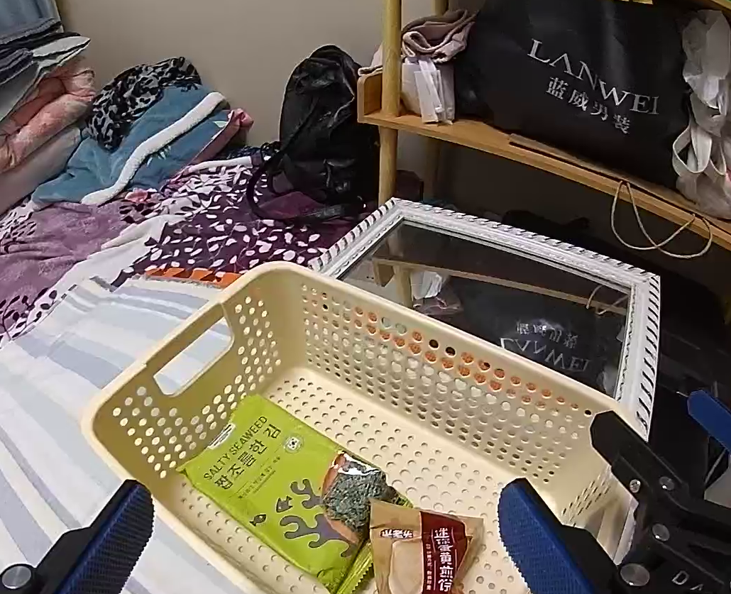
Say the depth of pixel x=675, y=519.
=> Around 10.5 cm.
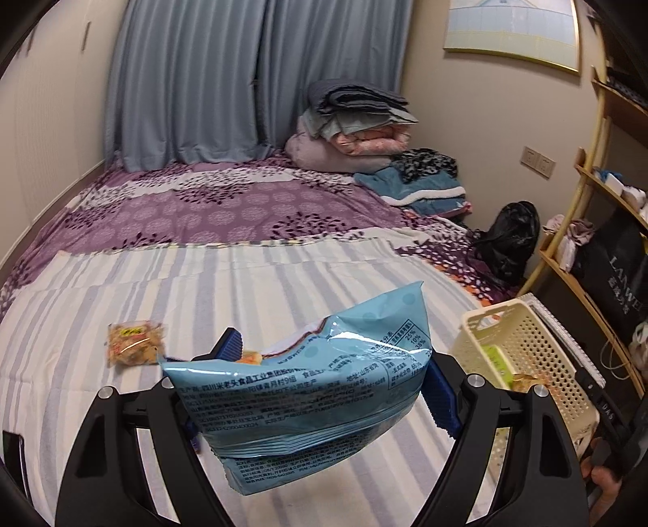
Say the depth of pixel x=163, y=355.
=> Around 28.4 cm.
